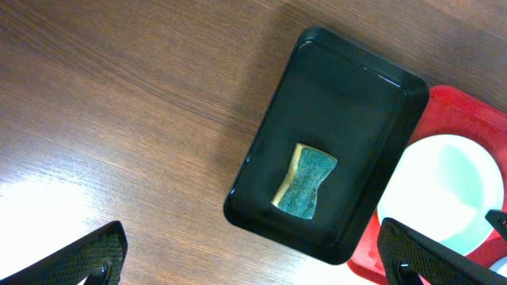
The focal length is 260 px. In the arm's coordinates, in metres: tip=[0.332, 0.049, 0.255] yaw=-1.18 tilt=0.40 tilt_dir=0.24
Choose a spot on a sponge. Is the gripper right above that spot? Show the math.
Sponge: pixel (312, 165)
Spot straight below the gripper: (240, 154)
Offset right in the image ≈ 0.094 m
Offset up in the image ≈ -0.010 m
Image right, in the arm's axes = (cos(yaw), sin(yaw)) = (cos(-1.18), sin(-1.18)) = (0.381, -0.925)
Image up, in the arm's axes = (-sin(yaw), cos(yaw)) = (0.925, 0.381)
Move = offset right · image right + offset up · image up = 0.094 · (0.381, -0.925) + (-0.010) · (0.925, 0.381) = (0.027, -0.091) m
Goal = tip + move = (0.332, 0.049) + (0.027, -0.091) = (0.359, -0.042) m
Distance to move = √(0.027² + (-0.091)²) = 0.095 m
Lined up (within 0.02 m)? 0.095 ≥ 0.02, so no
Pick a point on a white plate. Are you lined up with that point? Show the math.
White plate: pixel (444, 190)
Spot straight below the gripper: (240, 154)
Offset right in the image ≈ 0.305 m
Offset up in the image ≈ -0.052 m
Image right, in the arm's axes = (cos(yaw), sin(yaw)) = (cos(-1.18), sin(-1.18)) = (0.381, -0.925)
Image up, in the arm's axes = (-sin(yaw), cos(yaw)) = (0.925, 0.381)
Move = offset right · image right + offset up · image up = 0.305 · (0.381, -0.925) + (-0.052) · (0.925, 0.381) = (0.068, -0.302) m
Goal = tip + move = (0.332, 0.049) + (0.068, -0.302) = (0.400, -0.253) m
Distance to move = √(0.068² + (-0.302)²) = 0.310 m
Lined up (within 0.02 m)? 0.310 ≥ 0.02, so no
